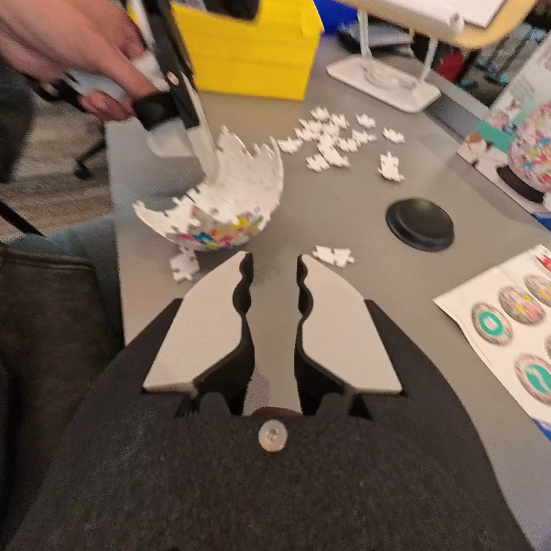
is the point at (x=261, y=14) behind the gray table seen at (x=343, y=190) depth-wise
yes

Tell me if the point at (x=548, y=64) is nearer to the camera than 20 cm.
no

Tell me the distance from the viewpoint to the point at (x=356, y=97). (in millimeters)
475 mm

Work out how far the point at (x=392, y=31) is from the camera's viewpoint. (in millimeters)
610 mm

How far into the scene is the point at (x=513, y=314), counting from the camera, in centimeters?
25.3 cm

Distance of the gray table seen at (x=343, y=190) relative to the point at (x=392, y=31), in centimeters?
63.2 cm

